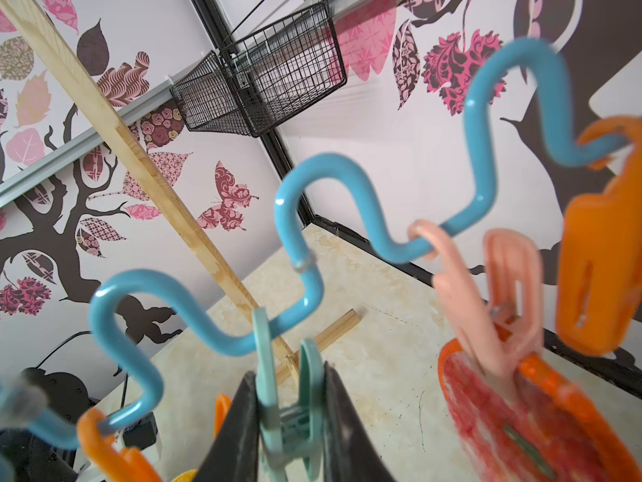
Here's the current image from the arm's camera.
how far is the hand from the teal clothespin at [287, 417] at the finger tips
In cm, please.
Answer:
0.9 cm.
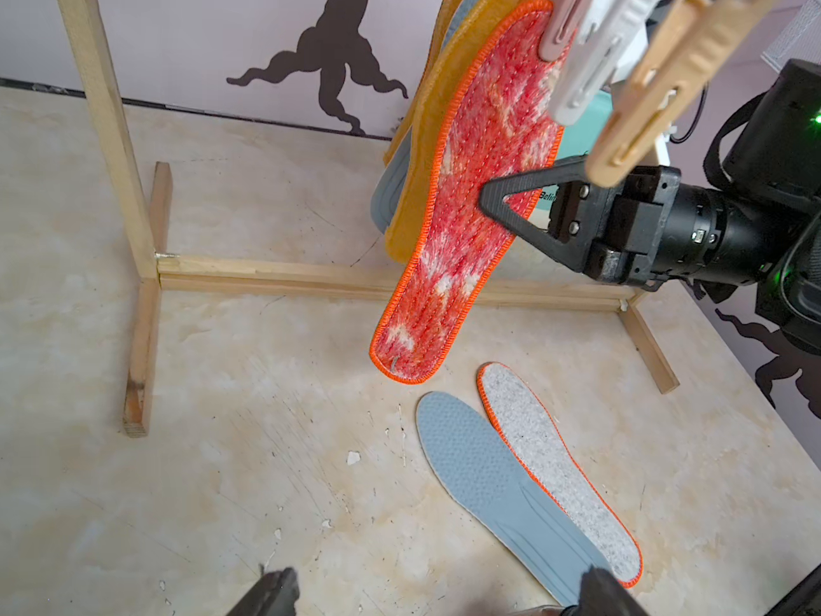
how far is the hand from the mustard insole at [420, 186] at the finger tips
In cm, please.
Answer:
22.6 cm.
